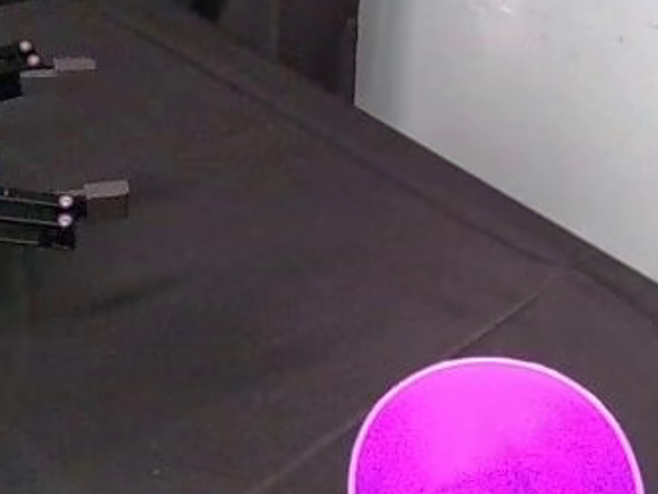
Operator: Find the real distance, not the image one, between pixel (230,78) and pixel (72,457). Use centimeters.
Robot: They're about 39.5 cm apart.
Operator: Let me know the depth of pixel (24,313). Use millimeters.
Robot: Somewhere near 446 mm.
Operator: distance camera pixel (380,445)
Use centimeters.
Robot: Roughly 16.9 cm from the viewpoint.
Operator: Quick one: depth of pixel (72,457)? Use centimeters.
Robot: It's roughly 36.9 cm from the lens.
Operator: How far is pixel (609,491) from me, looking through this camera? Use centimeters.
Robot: About 15.8 cm.
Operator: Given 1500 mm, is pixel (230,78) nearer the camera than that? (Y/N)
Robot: Y
